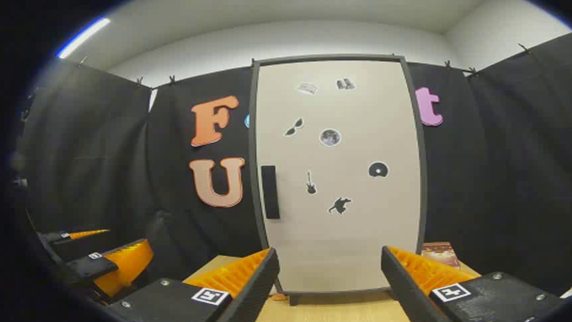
Find the distance between pixel x=203, y=117 and the camera. In centimeters, please.
82.3 centimeters
50 centimeters — is pixel x=310, y=258 closer than that to the camera?
Yes
Where in the image can you see the cabinet door?
x=337, y=175
